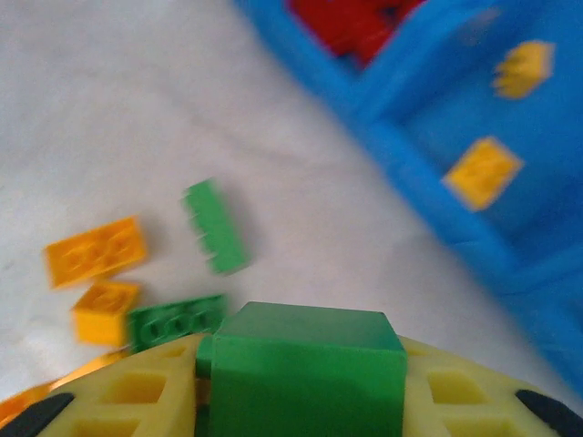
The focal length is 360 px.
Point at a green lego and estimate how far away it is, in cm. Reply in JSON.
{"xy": [221, 241], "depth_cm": 24.0}
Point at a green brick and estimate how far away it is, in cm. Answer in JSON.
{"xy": [157, 325], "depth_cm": 23.5}
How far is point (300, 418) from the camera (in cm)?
6.9
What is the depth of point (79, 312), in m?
0.226
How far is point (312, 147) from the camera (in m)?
0.294
